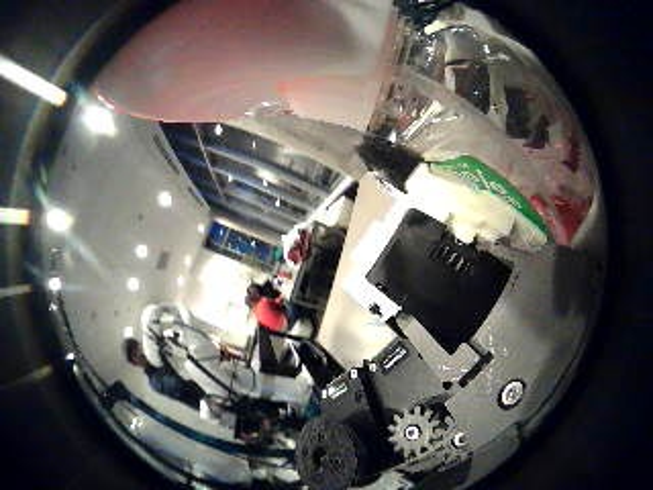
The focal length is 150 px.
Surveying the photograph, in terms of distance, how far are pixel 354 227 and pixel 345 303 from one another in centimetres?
38.3

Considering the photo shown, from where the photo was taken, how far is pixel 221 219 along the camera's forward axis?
5.69m

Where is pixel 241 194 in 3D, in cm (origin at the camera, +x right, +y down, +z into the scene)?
(-268.5, -151.8, 451.9)

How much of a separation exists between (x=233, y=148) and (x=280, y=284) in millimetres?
3239

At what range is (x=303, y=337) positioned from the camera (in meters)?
1.36

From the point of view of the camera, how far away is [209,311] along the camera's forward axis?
4796mm

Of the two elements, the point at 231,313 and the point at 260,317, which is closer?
the point at 260,317

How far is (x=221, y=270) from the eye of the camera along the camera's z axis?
18.359 ft

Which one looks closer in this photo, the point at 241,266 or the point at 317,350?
the point at 317,350

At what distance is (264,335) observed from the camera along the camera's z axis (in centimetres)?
106.5

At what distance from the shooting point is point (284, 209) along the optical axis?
4.93m

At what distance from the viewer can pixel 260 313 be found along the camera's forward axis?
1907 mm

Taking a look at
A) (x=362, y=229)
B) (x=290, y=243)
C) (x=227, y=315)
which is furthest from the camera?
(x=227, y=315)

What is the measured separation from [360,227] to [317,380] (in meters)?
0.67

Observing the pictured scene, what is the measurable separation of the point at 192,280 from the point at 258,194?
4423 mm

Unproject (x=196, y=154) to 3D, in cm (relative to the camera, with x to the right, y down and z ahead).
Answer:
(-350.0, -240.4, 305.5)

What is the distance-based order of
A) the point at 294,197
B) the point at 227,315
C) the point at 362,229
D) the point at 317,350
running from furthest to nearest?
the point at 227,315 > the point at 294,197 > the point at 317,350 > the point at 362,229

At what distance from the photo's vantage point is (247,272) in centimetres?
600.2

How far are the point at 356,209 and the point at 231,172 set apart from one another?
4.08 m

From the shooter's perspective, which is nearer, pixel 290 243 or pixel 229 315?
pixel 290 243

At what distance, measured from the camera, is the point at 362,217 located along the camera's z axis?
2.459ft

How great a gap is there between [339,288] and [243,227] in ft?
20.79

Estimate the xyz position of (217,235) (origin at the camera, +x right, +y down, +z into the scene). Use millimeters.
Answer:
(-4813, -270, 6062)
